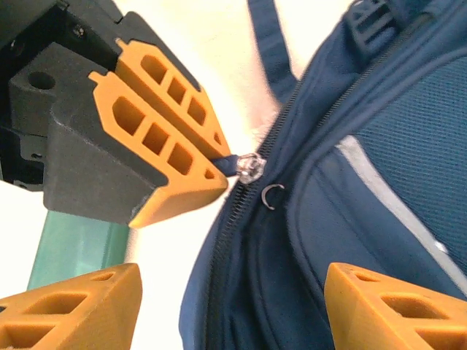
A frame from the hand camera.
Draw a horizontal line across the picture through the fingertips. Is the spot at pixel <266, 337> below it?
yes
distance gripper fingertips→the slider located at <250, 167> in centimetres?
4.3 cm
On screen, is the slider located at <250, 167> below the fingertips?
no
